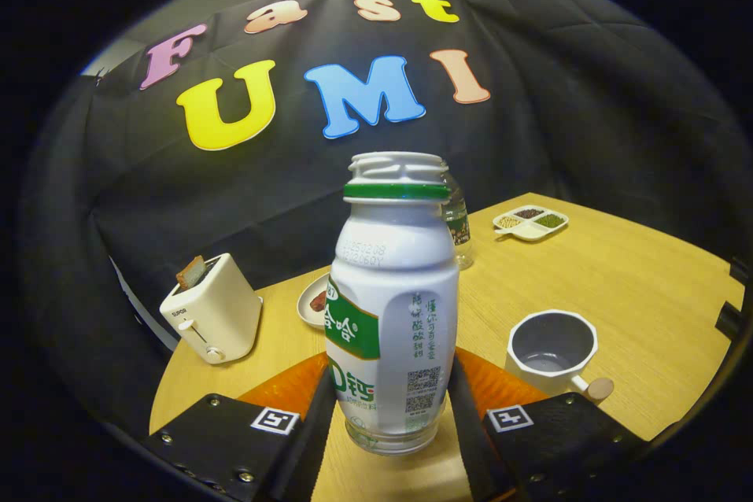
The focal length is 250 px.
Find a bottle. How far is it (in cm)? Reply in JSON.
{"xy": [394, 272], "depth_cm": 8.1}
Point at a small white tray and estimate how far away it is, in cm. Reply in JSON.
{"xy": [531, 230], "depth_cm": 49.8}
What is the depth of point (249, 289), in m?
0.456
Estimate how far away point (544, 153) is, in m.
0.900
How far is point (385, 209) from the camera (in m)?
0.084
